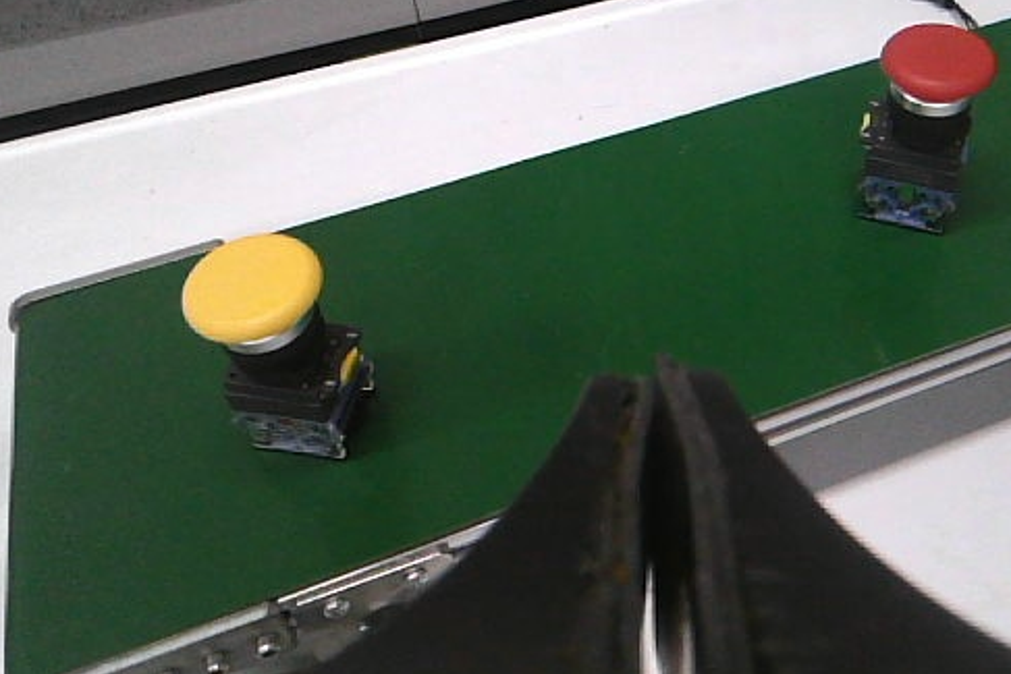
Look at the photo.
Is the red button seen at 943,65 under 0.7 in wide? no
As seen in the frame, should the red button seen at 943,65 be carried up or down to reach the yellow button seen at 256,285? down
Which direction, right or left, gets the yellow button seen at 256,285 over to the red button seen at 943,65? right
